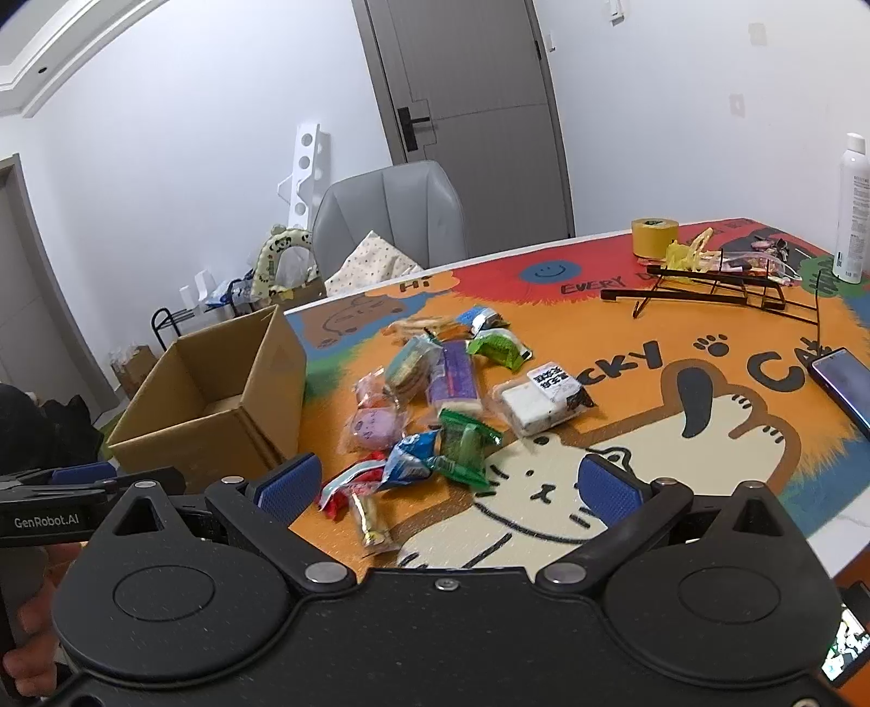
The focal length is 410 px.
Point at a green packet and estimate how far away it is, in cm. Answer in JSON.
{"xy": [496, 345], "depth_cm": 40.0}
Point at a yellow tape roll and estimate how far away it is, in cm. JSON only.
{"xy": [651, 234], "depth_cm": 54.3}
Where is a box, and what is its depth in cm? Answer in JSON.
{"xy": [140, 359], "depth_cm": 209.7}
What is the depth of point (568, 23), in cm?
120.8
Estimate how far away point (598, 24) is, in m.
1.006
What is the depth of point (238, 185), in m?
1.803
